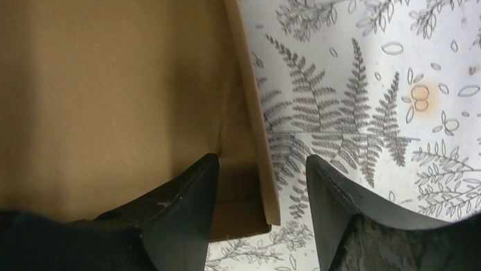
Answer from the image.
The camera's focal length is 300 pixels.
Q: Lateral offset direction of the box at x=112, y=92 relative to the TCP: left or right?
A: left
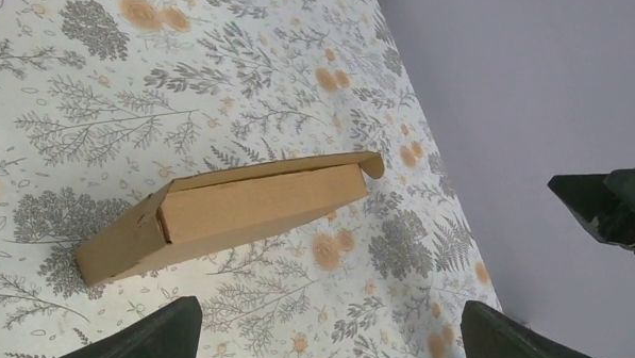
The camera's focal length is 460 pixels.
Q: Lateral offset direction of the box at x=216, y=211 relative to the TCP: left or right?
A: left
